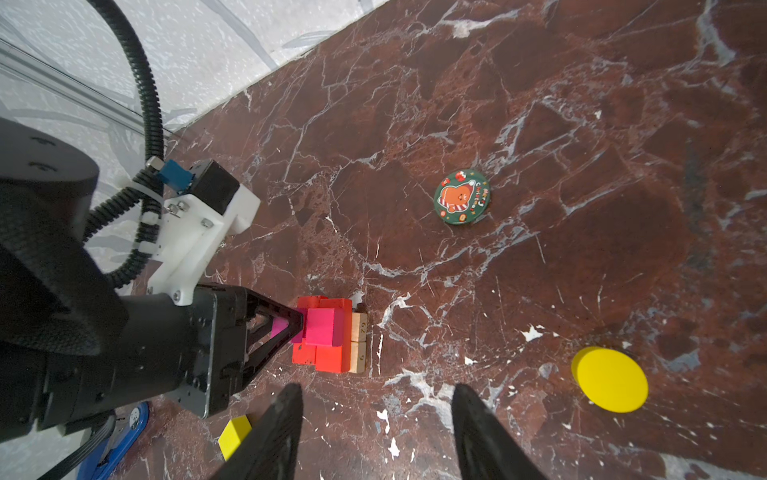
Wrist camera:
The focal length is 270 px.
the pink-magenta cube at <323, 319> grasp width: 3.4 centimeters.
the round green badge depth estimate: 24.0 centimeters.
estimated depth of the pink-magenta cube at <323, 319>: 23.8 centimeters.
line length the round green badge at <461, 195> to the pink-magenta cube at <323, 319>: 15.9 centimeters.
